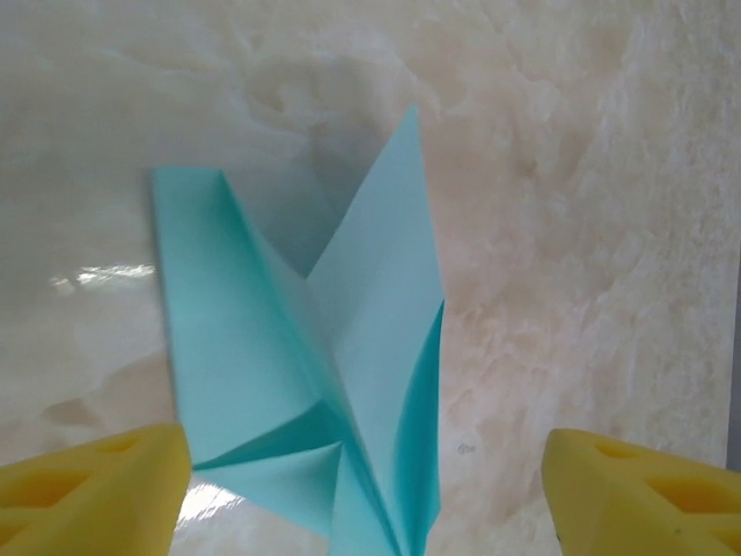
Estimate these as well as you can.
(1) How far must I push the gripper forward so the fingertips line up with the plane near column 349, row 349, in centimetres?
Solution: Around 8.0 cm to go.
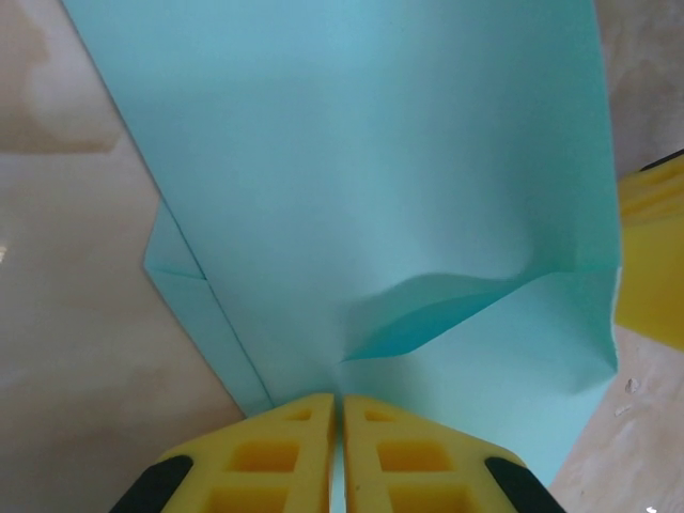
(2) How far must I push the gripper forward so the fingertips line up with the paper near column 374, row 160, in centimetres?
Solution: Around 2.3 cm to go.
